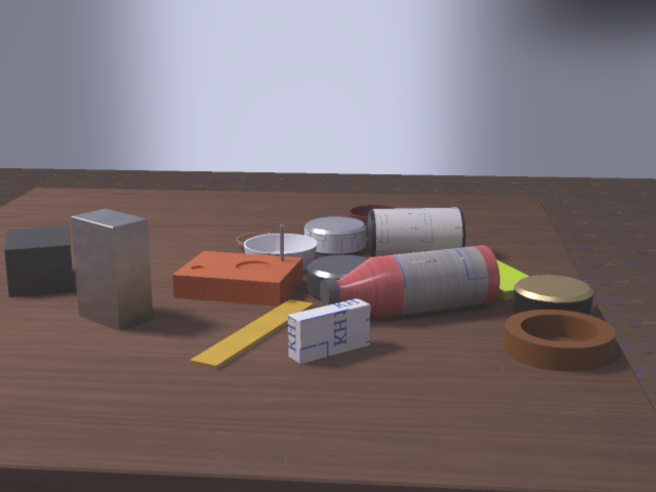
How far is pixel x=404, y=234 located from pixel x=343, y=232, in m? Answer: 0.087
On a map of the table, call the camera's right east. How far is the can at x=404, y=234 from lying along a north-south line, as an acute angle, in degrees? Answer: 86
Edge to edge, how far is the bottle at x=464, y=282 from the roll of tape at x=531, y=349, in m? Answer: 0.067
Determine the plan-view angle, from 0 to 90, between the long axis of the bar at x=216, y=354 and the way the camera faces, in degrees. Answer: 27
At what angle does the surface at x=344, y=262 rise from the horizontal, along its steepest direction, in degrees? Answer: 0
